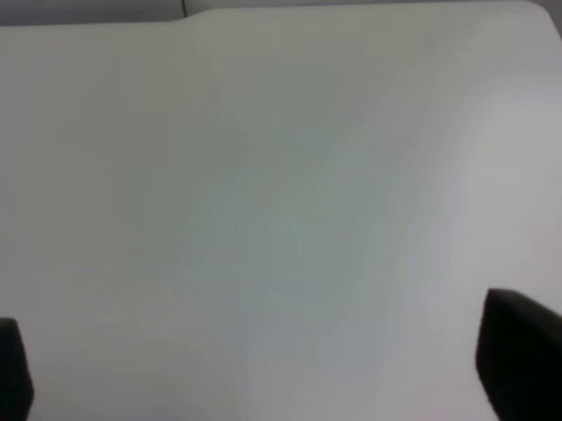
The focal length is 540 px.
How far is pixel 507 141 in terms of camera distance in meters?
0.506

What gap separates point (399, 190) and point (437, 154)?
0.057 meters

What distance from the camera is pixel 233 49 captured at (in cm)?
58.2

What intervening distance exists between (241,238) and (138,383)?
0.138 meters

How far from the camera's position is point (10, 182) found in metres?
0.481

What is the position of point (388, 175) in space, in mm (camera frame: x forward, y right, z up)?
(484, 92, 41)

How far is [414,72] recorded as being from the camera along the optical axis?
0.561 metres

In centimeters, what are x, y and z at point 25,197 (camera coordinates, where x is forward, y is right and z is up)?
(47.2, -22.6, 2.1)

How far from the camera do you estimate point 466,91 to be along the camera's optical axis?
0.544m

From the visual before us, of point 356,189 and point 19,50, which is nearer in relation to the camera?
point 356,189

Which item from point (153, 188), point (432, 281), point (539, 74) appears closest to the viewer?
point (432, 281)

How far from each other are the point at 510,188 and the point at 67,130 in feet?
1.347

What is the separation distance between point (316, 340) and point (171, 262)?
0.435 ft

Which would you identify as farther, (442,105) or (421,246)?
(442,105)

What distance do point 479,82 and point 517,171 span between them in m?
0.118

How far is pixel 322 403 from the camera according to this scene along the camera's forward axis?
0.372 meters

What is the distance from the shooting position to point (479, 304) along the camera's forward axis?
411 mm

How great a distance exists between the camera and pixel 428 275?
0.428 m

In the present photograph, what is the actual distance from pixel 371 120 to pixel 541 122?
16.1 cm

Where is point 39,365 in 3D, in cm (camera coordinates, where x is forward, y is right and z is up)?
(38.9, -17.7, -10.3)

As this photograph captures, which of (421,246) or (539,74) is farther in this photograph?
(539,74)

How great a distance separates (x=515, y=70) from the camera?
0.561 m

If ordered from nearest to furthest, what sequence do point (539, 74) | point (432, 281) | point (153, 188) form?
point (432, 281) → point (153, 188) → point (539, 74)
